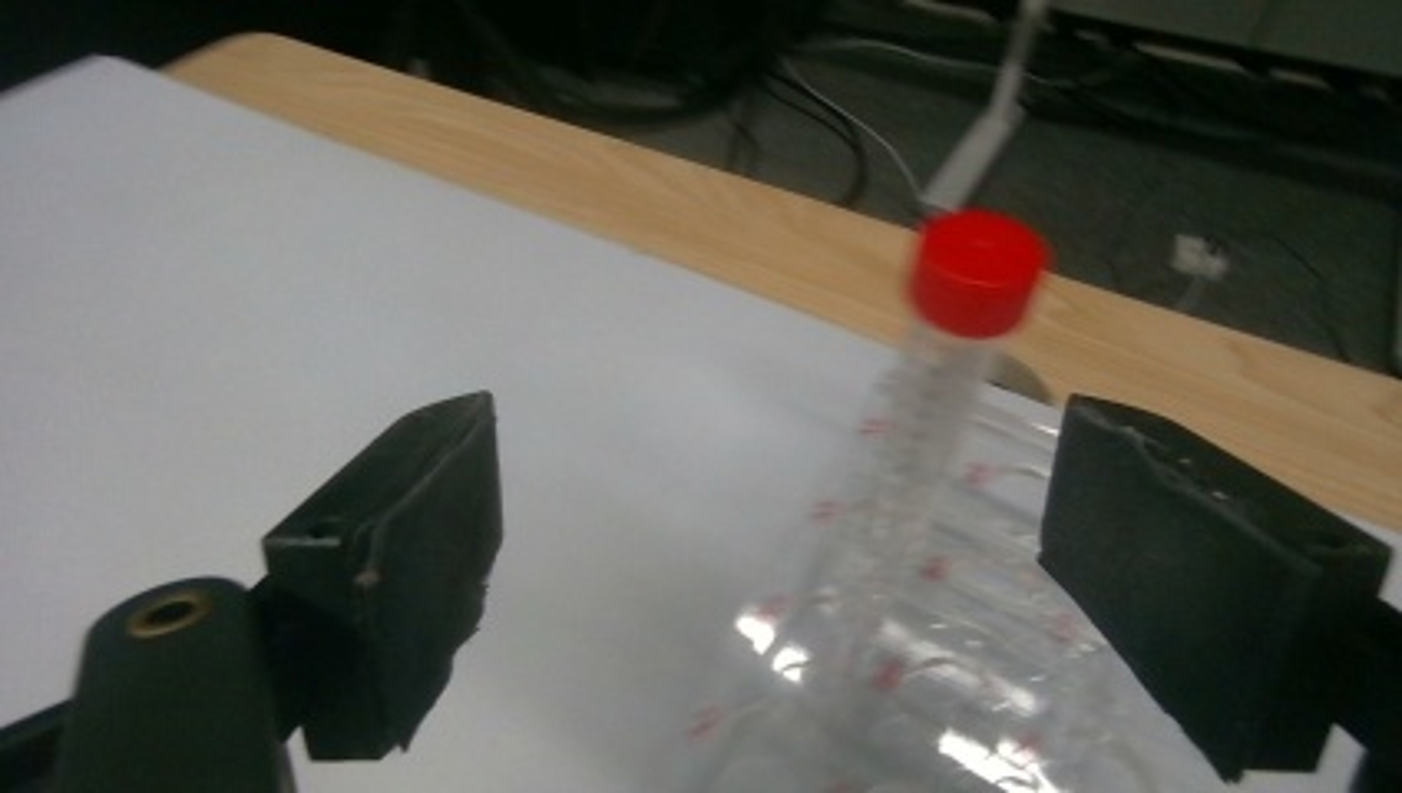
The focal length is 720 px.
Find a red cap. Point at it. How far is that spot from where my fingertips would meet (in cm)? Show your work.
Where the fingertips would meet: pixel (756, 437), depth ≈ 11.2 cm
Red cap: pixel (980, 259), depth ≈ 11.2 cm
Forward = object depth − fingertip depth = 11.2 − 11.2 = 0.0 cm
Right of the fingertips ≈ 3.5 cm
Down from the fingertips ≈ -2.8 cm
Straight-line distance = √(forward² + right² + down²) = √(0.0² + 3.5² + (-2.8)²) = 4.5 cm
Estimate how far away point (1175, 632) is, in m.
0.072
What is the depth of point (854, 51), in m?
1.780
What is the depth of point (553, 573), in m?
0.217
